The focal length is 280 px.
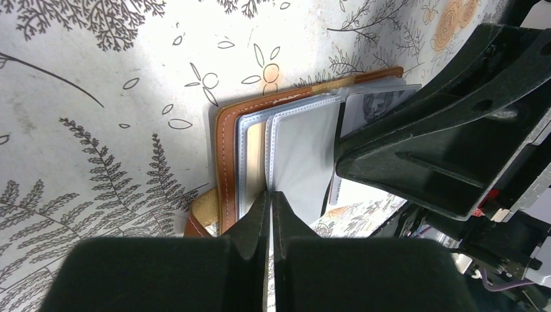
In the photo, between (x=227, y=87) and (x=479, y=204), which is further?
(x=479, y=204)

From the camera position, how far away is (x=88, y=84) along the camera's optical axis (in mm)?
83

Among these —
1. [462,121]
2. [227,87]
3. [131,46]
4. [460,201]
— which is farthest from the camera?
[460,201]

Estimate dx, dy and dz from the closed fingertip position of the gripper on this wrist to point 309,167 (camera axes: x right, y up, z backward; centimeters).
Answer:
(2.1, 1.4, -1.6)

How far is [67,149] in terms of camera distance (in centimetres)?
8.7

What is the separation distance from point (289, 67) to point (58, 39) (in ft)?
0.294

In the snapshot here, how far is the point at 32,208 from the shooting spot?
88 mm

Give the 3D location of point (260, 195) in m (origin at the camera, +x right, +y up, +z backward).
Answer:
(-0.008, -0.018, -0.135)

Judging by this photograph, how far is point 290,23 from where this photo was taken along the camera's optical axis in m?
0.124

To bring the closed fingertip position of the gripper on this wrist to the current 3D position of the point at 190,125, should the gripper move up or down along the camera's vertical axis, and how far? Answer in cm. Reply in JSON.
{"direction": "up", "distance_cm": 3.2}

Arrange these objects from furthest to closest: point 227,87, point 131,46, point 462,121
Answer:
point 462,121 → point 227,87 → point 131,46

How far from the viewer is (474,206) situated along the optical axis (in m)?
0.154

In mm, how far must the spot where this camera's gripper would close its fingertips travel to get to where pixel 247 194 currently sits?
14

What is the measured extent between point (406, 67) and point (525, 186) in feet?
0.378

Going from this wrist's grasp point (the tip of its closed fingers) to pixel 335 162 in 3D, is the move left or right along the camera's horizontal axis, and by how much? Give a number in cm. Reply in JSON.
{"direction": "right", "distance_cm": 4.0}

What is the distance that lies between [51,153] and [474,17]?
348 mm

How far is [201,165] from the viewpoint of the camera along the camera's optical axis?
125 millimetres

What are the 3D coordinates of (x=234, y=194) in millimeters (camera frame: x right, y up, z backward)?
(-21, -17, -139)

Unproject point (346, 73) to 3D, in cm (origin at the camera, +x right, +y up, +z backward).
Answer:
(4.2, 5.2, -16.8)

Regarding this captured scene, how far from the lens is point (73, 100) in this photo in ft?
0.271

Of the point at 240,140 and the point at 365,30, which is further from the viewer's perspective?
the point at 365,30

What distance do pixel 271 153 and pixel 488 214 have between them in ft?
0.429

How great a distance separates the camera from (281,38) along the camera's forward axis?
0.124 metres

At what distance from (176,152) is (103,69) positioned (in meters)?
0.040

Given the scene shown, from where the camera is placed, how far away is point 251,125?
124 mm

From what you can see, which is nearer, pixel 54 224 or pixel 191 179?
pixel 54 224

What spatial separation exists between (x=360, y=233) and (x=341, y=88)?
206 millimetres
